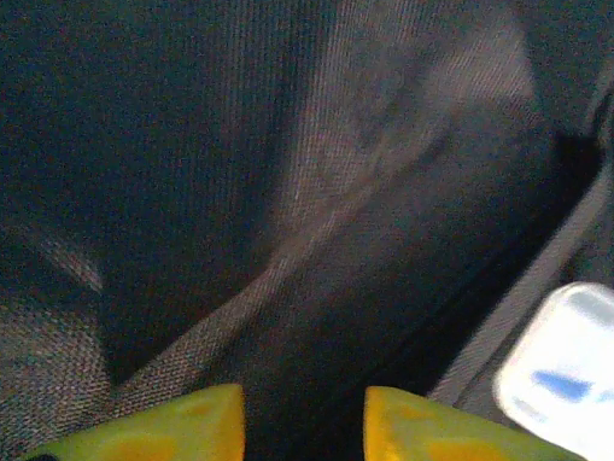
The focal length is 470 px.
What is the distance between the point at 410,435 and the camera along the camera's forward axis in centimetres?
7.0

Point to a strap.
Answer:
(514, 313)

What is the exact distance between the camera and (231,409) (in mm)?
79

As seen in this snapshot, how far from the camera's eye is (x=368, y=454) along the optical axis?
89 mm

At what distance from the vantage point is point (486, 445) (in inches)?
2.72

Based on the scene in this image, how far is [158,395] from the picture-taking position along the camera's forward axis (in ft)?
0.301

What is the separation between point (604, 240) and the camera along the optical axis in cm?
19.6

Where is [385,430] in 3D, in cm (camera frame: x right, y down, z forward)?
(1.2, 3.1, 7.3)

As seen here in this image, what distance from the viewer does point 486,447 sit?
0.069 meters

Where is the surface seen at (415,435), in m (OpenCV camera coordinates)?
(0.016, 0.031, 0.070)

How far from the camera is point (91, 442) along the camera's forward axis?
6.7 cm
